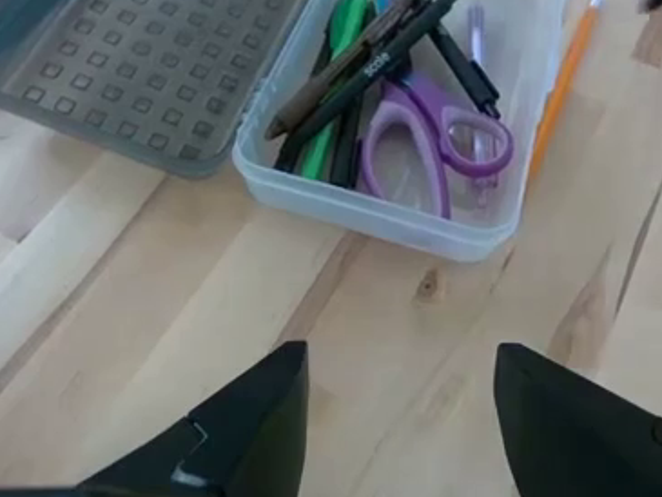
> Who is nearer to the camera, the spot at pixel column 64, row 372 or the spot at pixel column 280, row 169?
The spot at pixel column 64, row 372.
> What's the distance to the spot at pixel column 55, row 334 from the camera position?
About 26.3 centimeters.
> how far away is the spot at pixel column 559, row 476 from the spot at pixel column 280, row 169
About 23.6 centimeters.
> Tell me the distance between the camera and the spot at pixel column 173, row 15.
About 35.3 centimeters.
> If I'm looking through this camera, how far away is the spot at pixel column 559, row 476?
About 7.8 centimeters.
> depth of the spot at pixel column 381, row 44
About 32.2 centimeters.
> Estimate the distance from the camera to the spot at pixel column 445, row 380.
About 25.4 centimeters.
